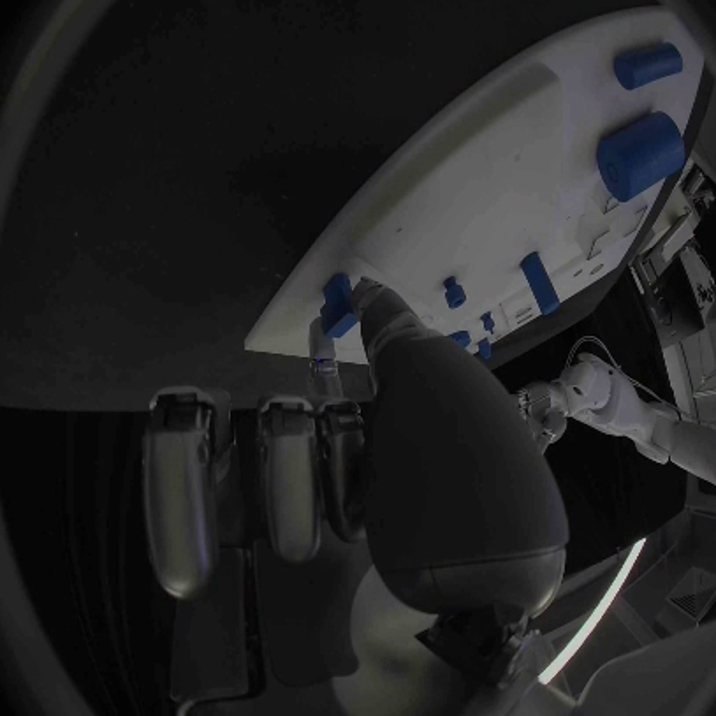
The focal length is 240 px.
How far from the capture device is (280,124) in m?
0.070

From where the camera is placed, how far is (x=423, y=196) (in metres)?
0.089

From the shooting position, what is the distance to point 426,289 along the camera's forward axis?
0.153m

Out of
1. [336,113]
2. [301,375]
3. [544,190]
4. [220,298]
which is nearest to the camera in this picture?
[336,113]

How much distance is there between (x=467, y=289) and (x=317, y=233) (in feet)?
0.384

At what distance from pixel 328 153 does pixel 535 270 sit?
15.5 centimetres

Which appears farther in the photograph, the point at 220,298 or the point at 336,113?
the point at 220,298

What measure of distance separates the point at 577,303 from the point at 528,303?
0.274m

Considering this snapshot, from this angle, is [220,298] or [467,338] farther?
[467,338]

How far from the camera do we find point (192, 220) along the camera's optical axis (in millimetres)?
87

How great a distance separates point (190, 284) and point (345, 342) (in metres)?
0.137

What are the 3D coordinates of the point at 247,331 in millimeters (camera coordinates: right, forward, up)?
(-83, 167, 16)

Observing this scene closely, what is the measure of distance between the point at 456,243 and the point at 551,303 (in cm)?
8.8

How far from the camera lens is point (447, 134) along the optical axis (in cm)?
7.6

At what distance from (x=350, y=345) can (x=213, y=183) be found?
0.168m

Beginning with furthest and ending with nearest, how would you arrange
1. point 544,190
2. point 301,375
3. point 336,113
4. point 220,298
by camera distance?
point 301,375 > point 220,298 > point 544,190 > point 336,113

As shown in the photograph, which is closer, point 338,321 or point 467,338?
point 338,321

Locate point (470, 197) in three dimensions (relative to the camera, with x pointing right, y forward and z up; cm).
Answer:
(5.1, 9.3, 6.1)

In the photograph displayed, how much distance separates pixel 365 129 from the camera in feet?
0.263

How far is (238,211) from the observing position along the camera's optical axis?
0.093m

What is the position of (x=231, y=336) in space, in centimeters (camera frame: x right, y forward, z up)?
(-9.6, 16.5, 1.3)

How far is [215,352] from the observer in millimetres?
174

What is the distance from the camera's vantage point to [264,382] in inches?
9.84
